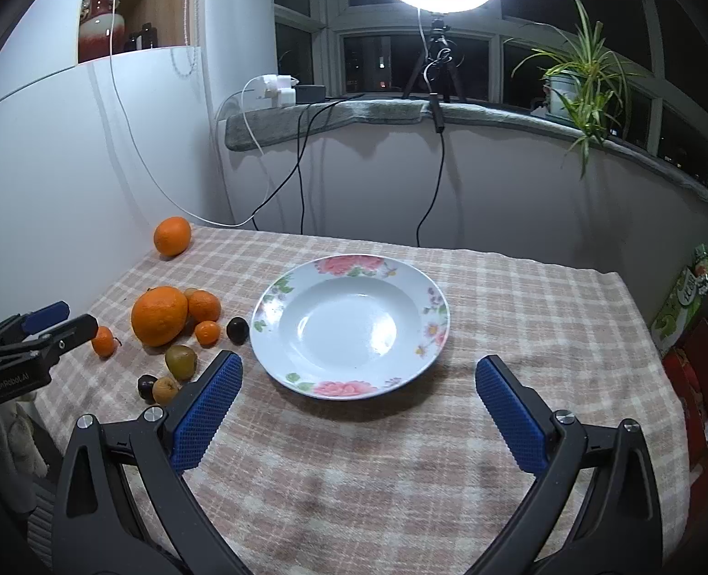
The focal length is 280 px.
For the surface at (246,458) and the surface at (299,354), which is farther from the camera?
the surface at (299,354)

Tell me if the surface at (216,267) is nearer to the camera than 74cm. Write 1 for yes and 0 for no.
1

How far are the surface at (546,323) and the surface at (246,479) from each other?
32.4cm

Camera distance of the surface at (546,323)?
26.0cm

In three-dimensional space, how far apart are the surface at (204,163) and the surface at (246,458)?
60.9cm

